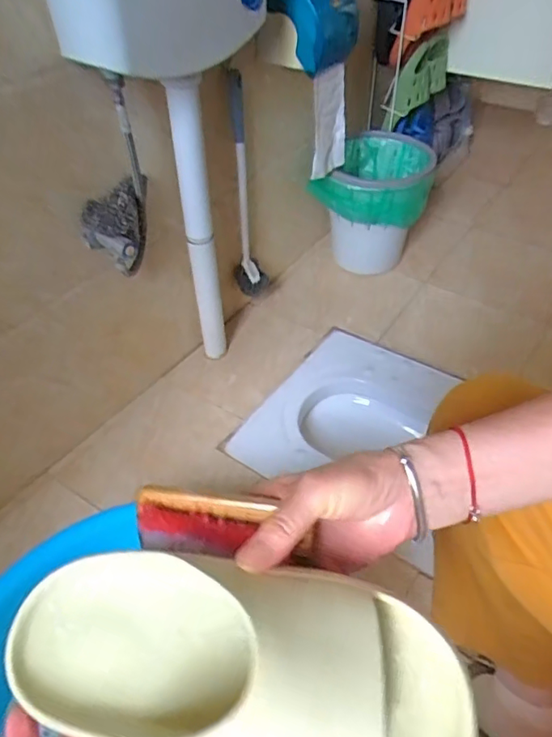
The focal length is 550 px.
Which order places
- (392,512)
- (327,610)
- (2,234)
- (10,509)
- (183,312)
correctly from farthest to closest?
(183,312), (10,509), (2,234), (392,512), (327,610)

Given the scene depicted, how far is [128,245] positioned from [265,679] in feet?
2.272

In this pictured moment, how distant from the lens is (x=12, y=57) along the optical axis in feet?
2.139

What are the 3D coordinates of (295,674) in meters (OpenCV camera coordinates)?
(0.009, 0.138, 0.247)

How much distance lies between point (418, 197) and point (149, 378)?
2.246ft

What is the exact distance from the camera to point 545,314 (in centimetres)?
132.6

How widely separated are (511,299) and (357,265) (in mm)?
376

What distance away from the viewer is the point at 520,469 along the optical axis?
1.091 ft

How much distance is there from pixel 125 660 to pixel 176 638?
2.8cm

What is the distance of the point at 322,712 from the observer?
0.244 metres

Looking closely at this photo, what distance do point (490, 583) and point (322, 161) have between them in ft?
2.790

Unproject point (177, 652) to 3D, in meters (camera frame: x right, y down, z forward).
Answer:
(-0.051, 0.147, 0.285)

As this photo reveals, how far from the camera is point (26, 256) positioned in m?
0.774

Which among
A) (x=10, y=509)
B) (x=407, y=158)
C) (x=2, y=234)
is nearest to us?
(x=2, y=234)

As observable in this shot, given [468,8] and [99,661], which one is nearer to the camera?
[99,661]

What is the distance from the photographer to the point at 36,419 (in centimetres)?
88.4

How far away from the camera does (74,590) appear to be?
0.301 m

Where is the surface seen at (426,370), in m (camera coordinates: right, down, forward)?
(0.314, 0.004, 1.145)

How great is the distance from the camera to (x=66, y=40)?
2.113 feet

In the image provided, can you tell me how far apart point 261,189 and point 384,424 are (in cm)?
56.6

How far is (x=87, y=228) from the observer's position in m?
0.825

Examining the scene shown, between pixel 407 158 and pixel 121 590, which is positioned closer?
pixel 121 590

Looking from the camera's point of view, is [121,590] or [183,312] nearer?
[121,590]
